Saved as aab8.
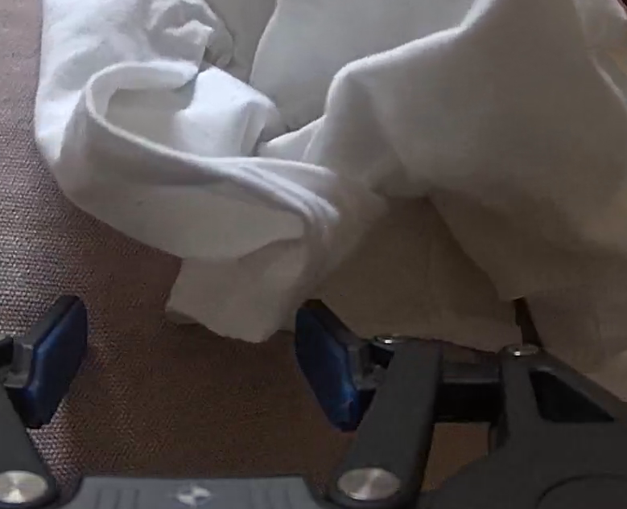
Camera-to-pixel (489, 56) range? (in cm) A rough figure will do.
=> about 12 cm
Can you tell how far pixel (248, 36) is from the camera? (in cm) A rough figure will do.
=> about 19 cm
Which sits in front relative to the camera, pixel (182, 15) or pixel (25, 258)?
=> pixel (25, 258)
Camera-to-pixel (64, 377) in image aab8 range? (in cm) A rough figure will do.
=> about 11 cm
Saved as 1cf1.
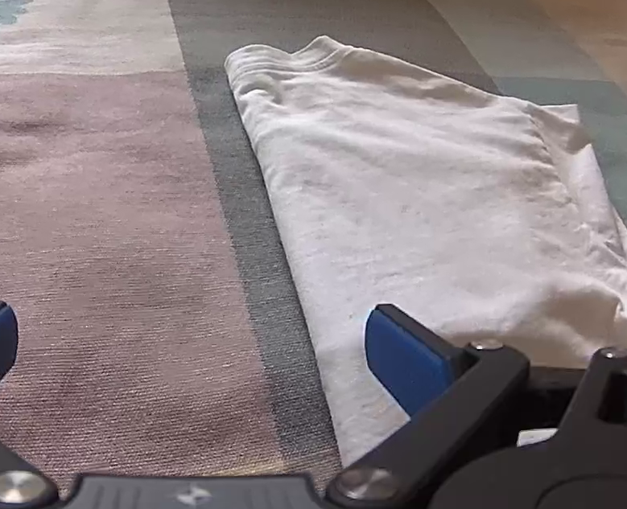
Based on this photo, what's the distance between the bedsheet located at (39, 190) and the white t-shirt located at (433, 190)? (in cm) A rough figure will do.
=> about 20 cm
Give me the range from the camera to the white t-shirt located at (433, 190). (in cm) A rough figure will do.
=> about 32 cm
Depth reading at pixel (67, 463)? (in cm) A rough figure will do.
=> about 20 cm
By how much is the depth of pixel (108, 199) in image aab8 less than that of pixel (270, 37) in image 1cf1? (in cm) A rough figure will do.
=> 26 cm
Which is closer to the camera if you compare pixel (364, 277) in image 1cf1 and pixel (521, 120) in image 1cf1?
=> pixel (364, 277) in image 1cf1
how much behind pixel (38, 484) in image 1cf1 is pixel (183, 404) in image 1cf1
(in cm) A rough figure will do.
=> about 17 cm
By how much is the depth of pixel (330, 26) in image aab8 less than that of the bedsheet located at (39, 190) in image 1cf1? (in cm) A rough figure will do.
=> 10 cm
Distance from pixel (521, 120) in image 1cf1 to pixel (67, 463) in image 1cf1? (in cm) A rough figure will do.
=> about 34 cm
